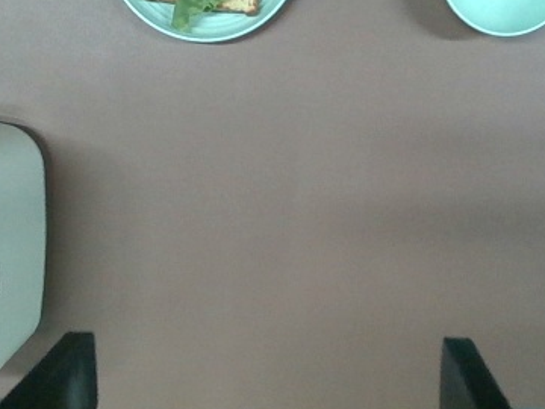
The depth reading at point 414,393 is 70 centimeters.
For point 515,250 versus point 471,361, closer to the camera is point 471,361.
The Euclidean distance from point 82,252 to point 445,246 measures 41 centimeters.
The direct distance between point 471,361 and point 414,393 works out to 60 centimeters.
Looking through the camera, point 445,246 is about 65 centimeters away.
